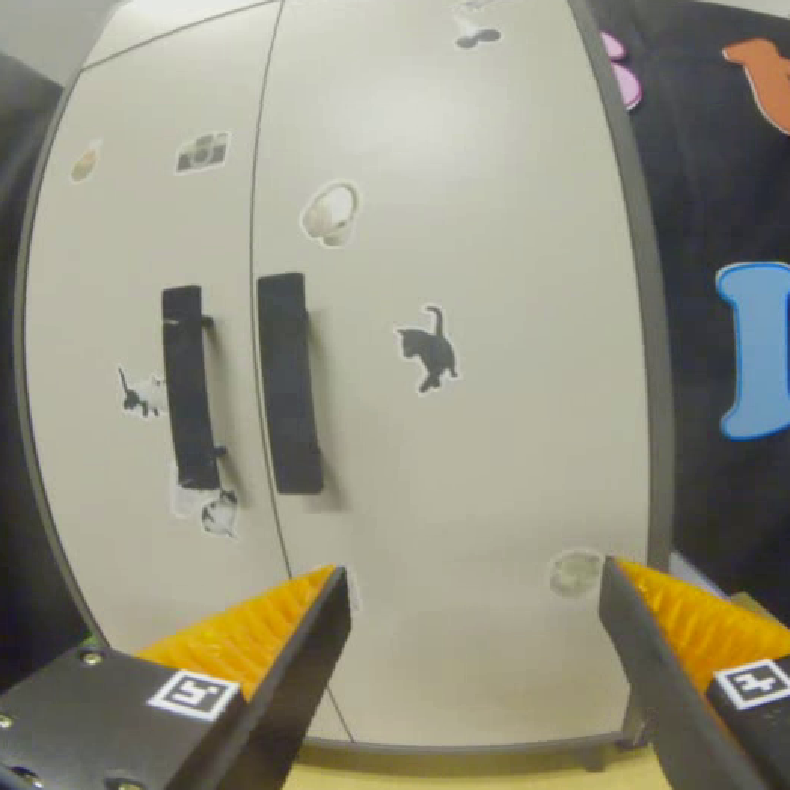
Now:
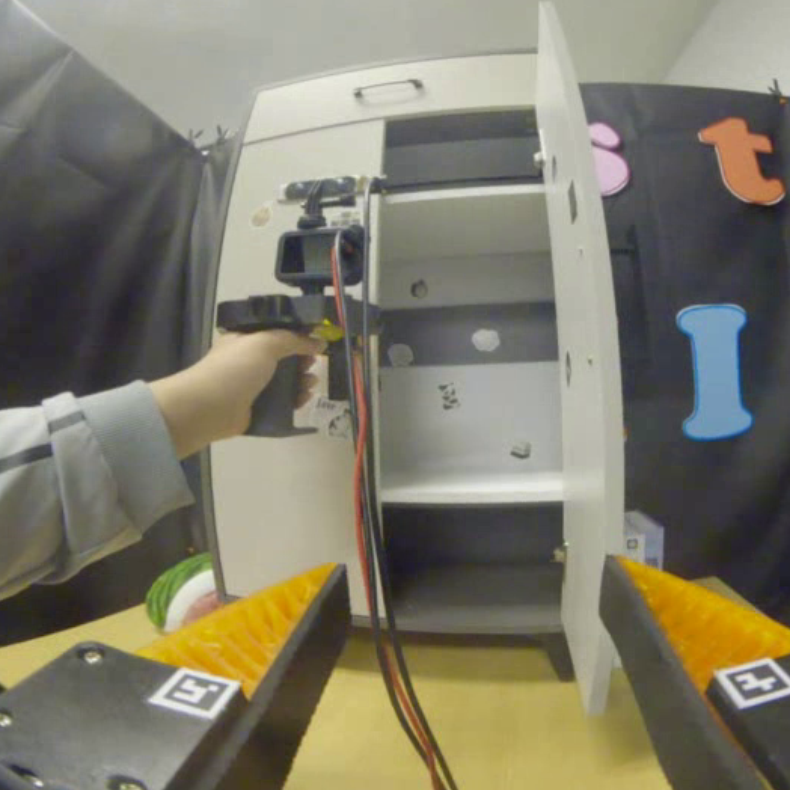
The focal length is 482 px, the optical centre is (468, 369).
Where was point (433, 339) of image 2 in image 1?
hidden
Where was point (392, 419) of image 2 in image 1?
hidden
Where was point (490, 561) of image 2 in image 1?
hidden
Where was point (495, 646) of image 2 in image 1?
hidden
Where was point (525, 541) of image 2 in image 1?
hidden
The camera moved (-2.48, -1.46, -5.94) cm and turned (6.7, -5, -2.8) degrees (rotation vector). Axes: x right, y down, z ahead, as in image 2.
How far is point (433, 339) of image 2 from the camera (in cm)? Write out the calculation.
Match in image 1: hidden, so can't triangulate
Estimated depth ~ 81.9 cm
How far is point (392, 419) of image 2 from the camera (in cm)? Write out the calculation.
Match in image 1: hidden, so can't triangulate
Estimated depth ~ 80.7 cm
